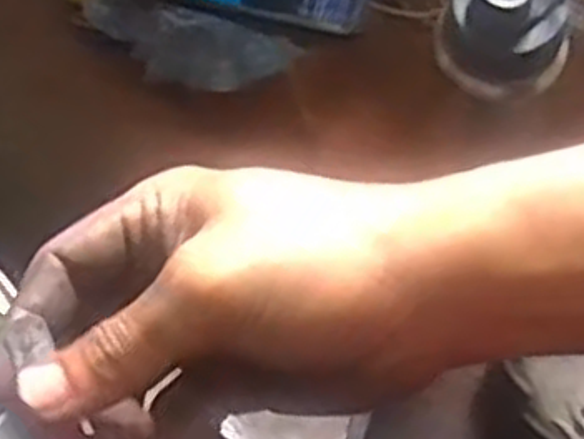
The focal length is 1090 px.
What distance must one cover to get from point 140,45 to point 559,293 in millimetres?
470

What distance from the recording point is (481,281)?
12.13 inches

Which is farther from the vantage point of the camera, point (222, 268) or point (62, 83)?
point (62, 83)

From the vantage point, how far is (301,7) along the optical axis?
658 mm

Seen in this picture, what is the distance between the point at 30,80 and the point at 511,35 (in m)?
0.443

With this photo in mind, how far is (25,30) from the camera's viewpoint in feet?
2.979

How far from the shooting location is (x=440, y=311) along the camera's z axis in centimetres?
30.8

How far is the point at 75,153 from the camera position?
0.871 metres

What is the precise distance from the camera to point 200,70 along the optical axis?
2.294ft

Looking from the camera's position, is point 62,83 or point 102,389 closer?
point 102,389

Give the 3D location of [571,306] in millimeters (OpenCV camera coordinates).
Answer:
(80, 25, 318)

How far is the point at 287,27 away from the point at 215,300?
1.308 feet

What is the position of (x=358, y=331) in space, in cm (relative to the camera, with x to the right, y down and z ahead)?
(1.8, 3.1, 30.2)

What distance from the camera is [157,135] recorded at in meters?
0.873

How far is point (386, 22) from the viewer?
2.810 feet

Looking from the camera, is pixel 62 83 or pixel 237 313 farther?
pixel 62 83

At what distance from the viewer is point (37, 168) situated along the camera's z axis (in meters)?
0.864

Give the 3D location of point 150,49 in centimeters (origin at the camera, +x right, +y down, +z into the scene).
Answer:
(-9.5, -11.4, 72.4)

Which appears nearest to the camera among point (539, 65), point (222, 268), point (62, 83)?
point (222, 268)

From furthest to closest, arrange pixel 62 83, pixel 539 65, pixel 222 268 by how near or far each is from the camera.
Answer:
pixel 62 83 > pixel 539 65 > pixel 222 268

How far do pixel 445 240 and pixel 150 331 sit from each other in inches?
3.31

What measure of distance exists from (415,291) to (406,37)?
58.2cm

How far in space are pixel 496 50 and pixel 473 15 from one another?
23mm
